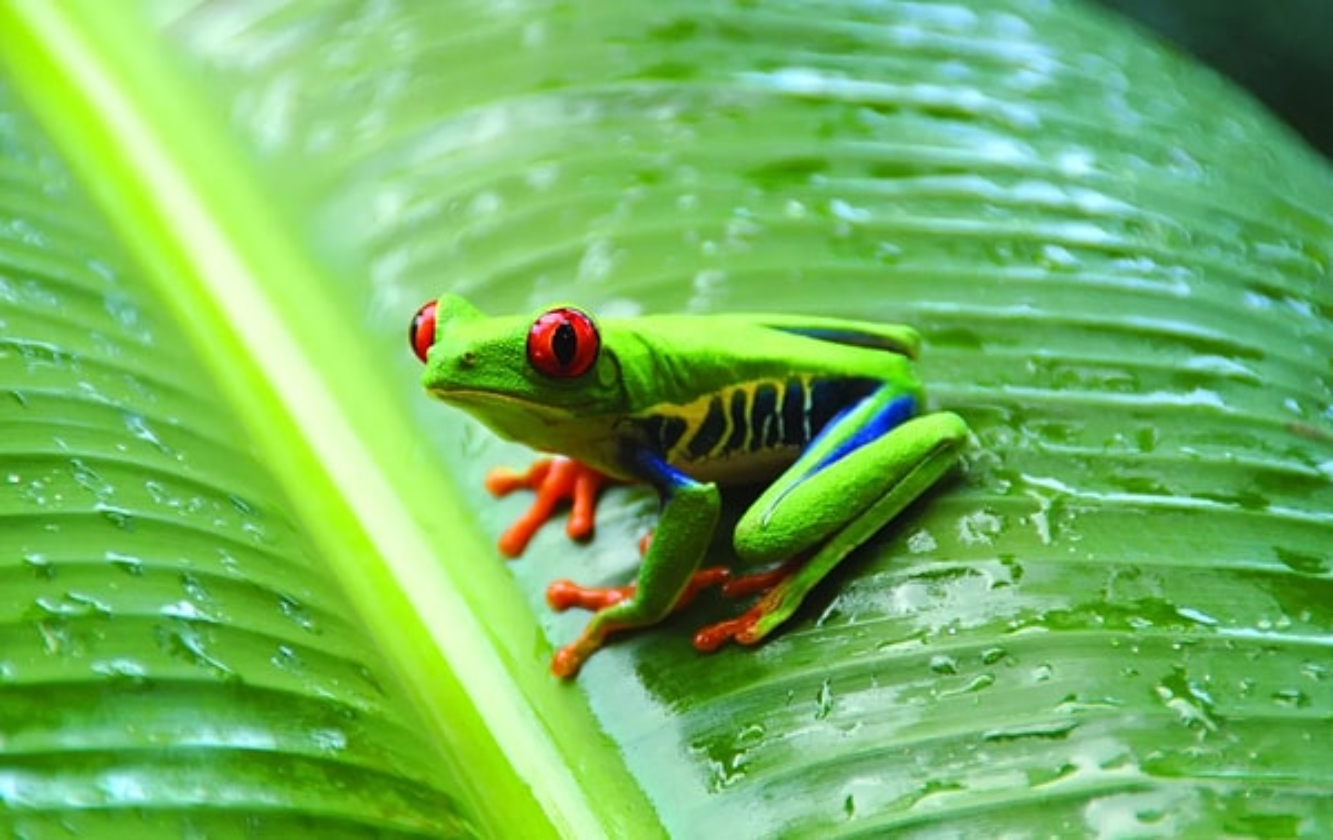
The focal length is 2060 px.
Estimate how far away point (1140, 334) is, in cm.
20.3
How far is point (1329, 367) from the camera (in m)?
0.199
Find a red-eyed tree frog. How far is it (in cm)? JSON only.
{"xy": [698, 441], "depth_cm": 20.0}
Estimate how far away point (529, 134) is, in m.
0.228
